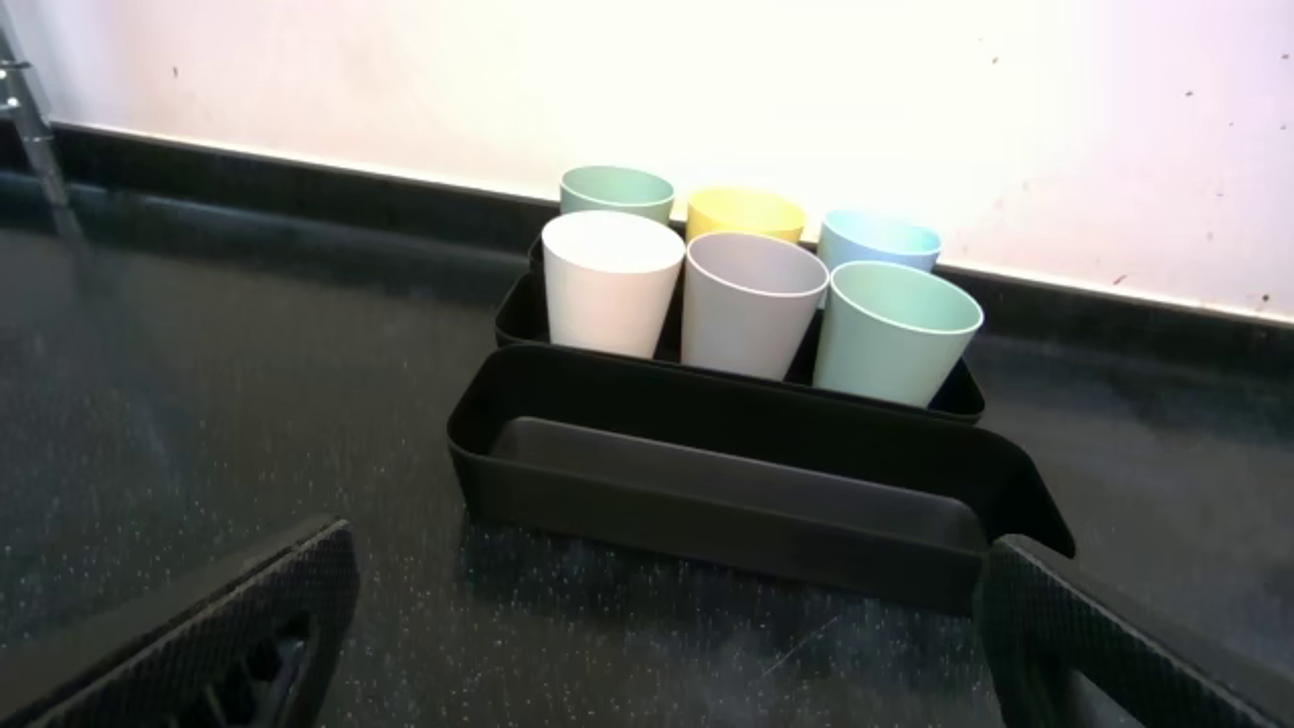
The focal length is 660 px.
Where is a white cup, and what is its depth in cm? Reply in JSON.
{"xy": [613, 253], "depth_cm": 38.8}
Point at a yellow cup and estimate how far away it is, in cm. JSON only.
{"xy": [724, 209], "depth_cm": 42.9}
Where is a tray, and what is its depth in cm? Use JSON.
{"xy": [635, 453], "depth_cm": 34.1}
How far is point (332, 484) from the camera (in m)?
0.304
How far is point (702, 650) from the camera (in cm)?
25.2
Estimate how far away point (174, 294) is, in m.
0.432
